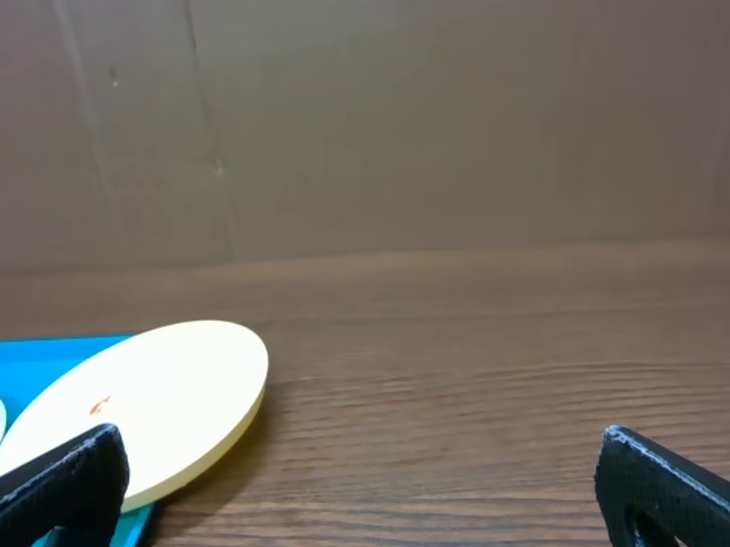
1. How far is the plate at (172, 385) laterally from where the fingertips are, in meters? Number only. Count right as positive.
-0.151
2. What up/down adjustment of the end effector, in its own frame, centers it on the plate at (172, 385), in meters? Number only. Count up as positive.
-0.175
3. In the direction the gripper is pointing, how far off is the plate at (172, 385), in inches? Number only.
9.7
